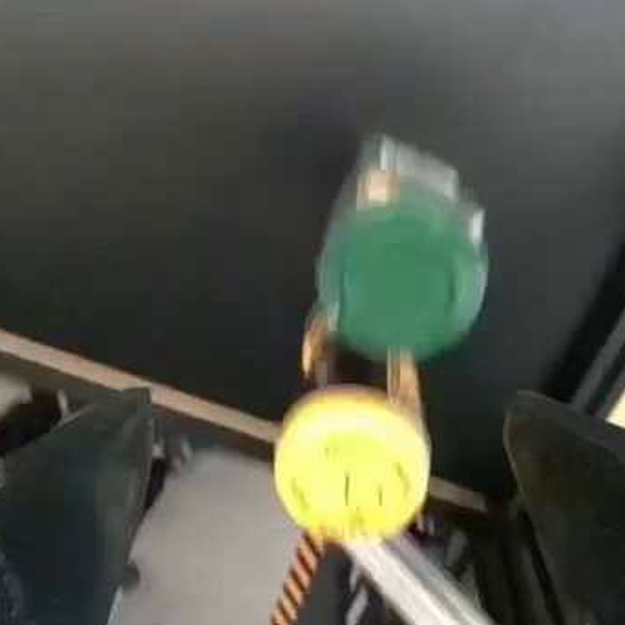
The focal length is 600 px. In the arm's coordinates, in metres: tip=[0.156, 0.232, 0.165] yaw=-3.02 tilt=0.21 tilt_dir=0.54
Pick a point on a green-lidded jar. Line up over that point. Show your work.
Green-lidded jar: at (404, 254)
Going straight down, the gripper lands at: (359, 276)
Offset right in the picture: about 0.012 m
Offset up in the picture: about 0.008 m
Picture right, in the arm's axes = (cos(yaw), sin(yaw)) = (cos(-3.02), sin(-3.02)) = (-0.993, -0.121)
Picture up, in the arm's axes = (-sin(yaw), cos(yaw)) = (0.121, -0.993)
Move = offset right * picture right + offset up * picture up = 0.012 * (-0.993, -0.121) + 0.008 * (0.121, -0.993) = (-0.011, -0.009) m
New position = tip + move = (0.156, 0.232) + (-0.011, -0.009) = (0.145, 0.223) m
Distance to move = sqrt((-0.011)^2 + (-0.009)^2) = 0.014 m
Lined up before the move (within 0.02 m)? 0.014 < 0.02, so yes
